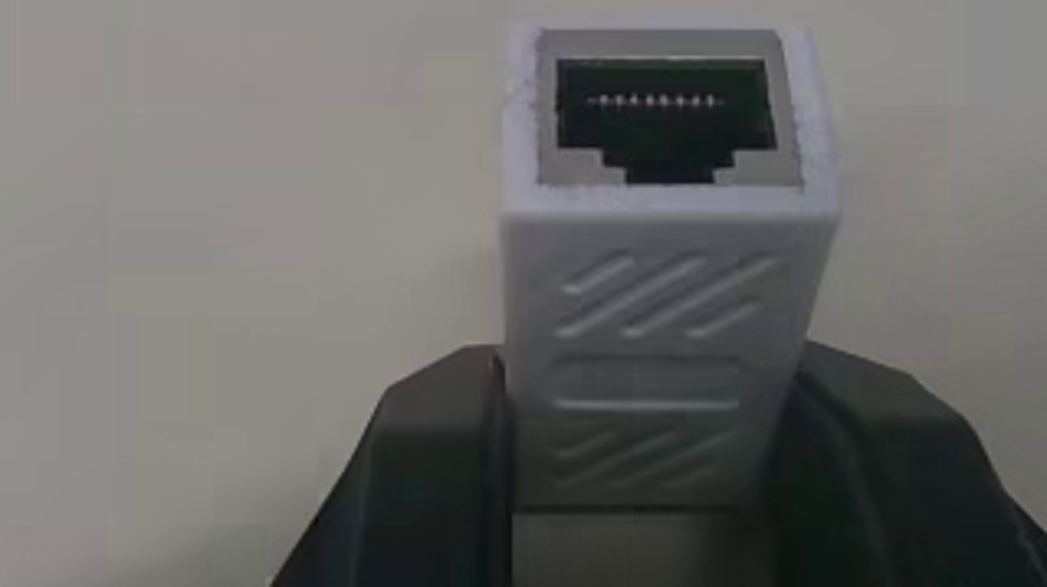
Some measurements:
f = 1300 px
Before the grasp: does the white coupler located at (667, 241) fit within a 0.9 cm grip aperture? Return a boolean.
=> False
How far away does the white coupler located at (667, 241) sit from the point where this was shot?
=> In camera coordinates, the white coupler located at (667, 241) has a depth of 7.7 cm.
